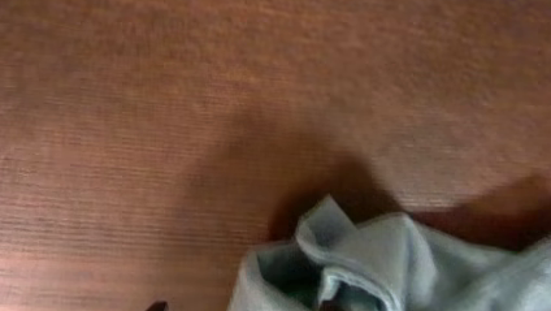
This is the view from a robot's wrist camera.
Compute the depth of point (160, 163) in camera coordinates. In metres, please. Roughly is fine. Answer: Approximately 0.14 m
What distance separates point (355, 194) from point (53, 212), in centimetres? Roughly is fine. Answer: Approximately 10 cm
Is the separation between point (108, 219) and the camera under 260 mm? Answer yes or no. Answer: Yes
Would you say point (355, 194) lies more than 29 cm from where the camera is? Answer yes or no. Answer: No
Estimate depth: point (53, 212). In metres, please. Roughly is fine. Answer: Approximately 0.14 m
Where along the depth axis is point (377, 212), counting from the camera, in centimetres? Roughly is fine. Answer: Approximately 15 cm
